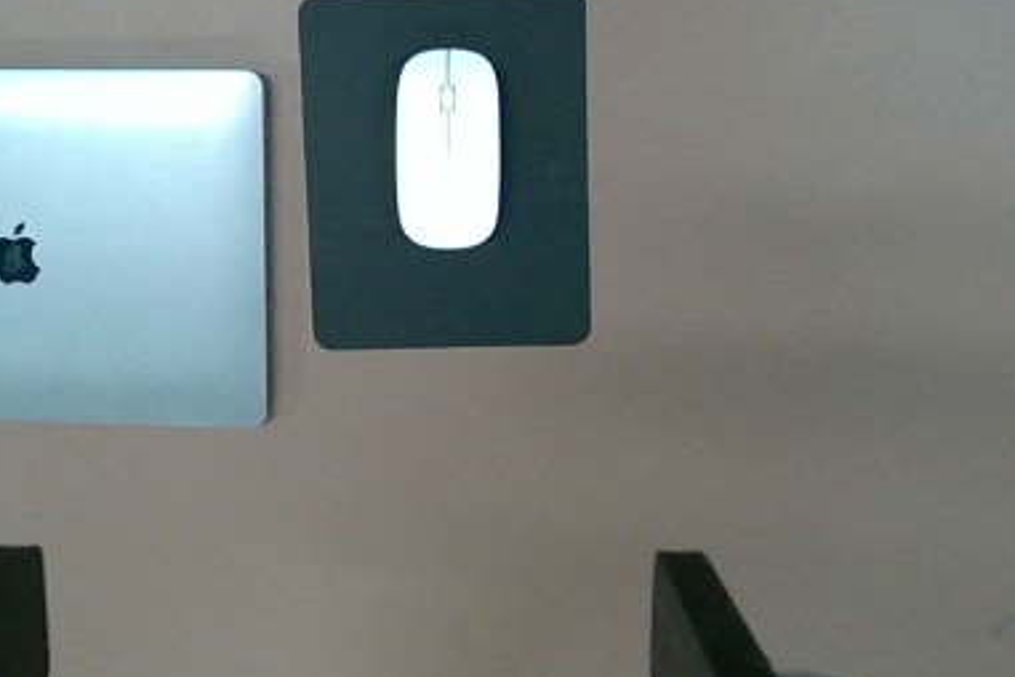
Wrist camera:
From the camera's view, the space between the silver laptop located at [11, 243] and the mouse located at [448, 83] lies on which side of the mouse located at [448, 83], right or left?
left
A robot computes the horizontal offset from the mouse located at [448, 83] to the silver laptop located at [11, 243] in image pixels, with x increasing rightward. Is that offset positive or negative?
negative
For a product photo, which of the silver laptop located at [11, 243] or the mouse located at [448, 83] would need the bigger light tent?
the silver laptop
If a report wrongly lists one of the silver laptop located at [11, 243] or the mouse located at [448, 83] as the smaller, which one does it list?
the silver laptop
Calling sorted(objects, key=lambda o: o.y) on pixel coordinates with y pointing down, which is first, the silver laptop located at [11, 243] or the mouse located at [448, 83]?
the mouse
